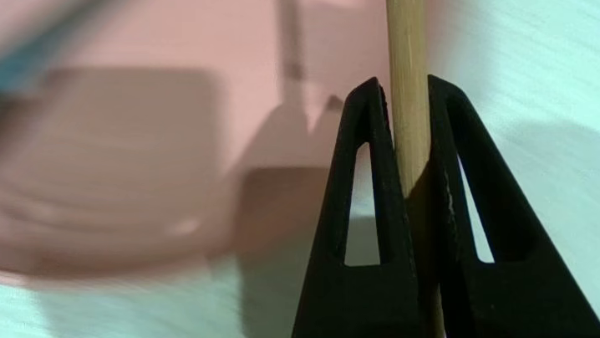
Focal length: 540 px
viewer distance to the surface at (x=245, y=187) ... 18.0 cm.
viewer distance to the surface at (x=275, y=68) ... 18.4 cm.
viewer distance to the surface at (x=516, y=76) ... 19.9 cm.
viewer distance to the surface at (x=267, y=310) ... 18.0 cm.
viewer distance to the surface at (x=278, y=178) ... 18.1 cm.
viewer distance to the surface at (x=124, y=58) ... 17.9 cm.
